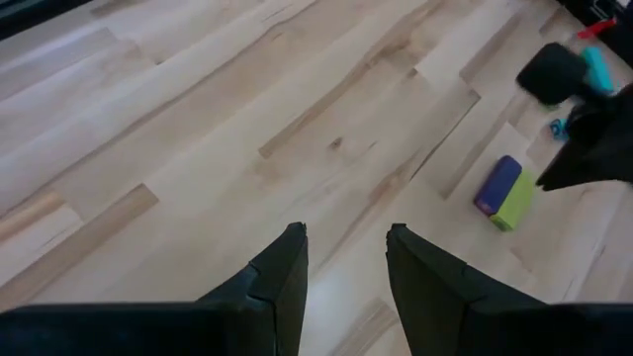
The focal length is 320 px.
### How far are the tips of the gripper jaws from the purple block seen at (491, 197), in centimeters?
29.9

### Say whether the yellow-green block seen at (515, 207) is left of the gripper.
no

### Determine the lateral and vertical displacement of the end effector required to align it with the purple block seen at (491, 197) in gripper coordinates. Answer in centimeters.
right 17.8; down 8.1

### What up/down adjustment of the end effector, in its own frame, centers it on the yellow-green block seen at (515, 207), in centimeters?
down 9.2

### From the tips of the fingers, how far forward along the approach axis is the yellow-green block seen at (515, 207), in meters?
0.226

